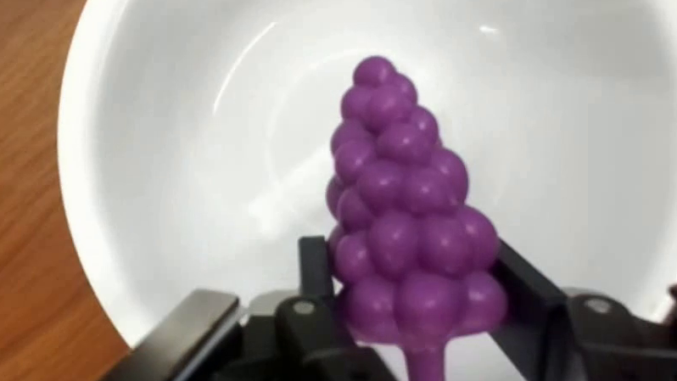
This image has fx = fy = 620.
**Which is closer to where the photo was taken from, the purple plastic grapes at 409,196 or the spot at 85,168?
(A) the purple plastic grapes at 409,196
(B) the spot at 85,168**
(A)

